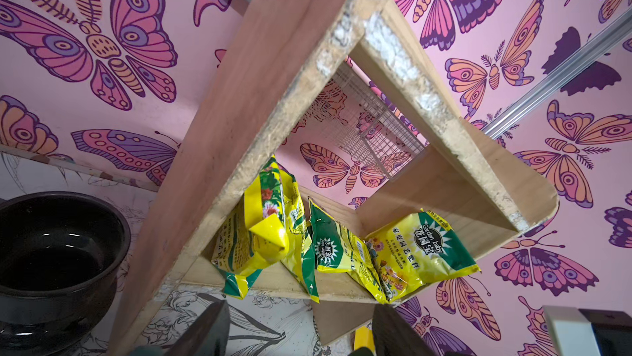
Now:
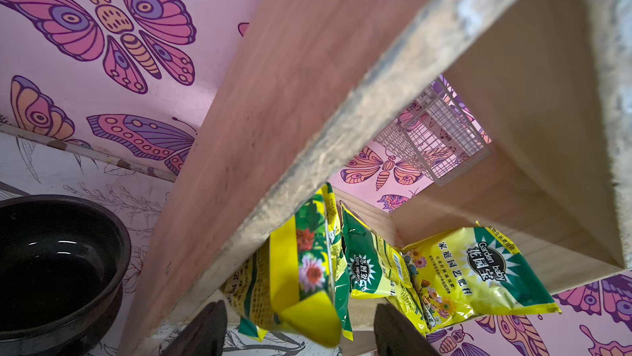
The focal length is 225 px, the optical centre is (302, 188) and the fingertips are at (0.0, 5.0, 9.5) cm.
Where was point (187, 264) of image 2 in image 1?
[185, 229]
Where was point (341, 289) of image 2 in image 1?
[307, 261]
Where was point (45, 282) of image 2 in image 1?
[50, 272]
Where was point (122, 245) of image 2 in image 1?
[123, 232]
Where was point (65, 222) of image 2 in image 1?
[71, 217]
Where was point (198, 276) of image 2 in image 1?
[195, 229]
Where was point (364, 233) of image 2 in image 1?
[328, 222]
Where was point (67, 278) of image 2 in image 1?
[69, 268]
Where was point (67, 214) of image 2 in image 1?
[73, 209]
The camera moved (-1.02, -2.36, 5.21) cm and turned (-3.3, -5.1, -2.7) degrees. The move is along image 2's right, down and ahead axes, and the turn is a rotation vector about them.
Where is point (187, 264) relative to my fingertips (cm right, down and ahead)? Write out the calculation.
Same point in image 1: (185, 229)
Lens distortion: small
Corrected for the turn = (185, 229) rotated by (3.3, 5.1, 2.7) degrees = (209, 210)
Disparity in y = 210 - 264 = -54 px
Pixels from centre = 210 - 188 = 22 px
Depth = (focal length · move down - pixels from centre · move ahead) / disparity = (225 · (-2.36) - 22 · 5.21) / (-54) = (-531 - 114.62) / (-54) = -645.62 / (-54) = 12.0 cm
Right of the camera ≈ -6.1 cm
Down from the camera ≈ 3.8 cm
Offset = (right, down, depth) - fingertips = (-6.1, 3.8, 12.0) - (0.0, 5.0, 9.5) = (-6.1, -1.2, 2.5) cm
Is that point where the fingertips would close? no
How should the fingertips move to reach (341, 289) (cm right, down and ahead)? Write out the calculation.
Same point in image 1: (307, 261)
Lens distortion: small
Corrected for the turn = (307, 261) rotated by (3.3, 5.1, 2.7) degrees = (324, 248)
Disparity in y = 248 - 289 = -41 px
Pixels from centre = 248 - 188 = 60 px
Depth = (focal length · move down - pixels from centre · move ahead) / disparity = (225 · (-2.36) - 60 · 5.21) / (-41) = (-531 - 312.6) / (-41) = -843.6 / (-41) = 20.6 cm
Right of the camera ≈ 3.6 cm
Down from the camera ≈ 8.7 cm
Offset = (right, down, depth) - fingertips = (3.6, 8.7, 20.6) - (0.0, 5.0, 9.5) = (3.6, 3.7, 11.1) cm
Is that point where the fingertips would close? no
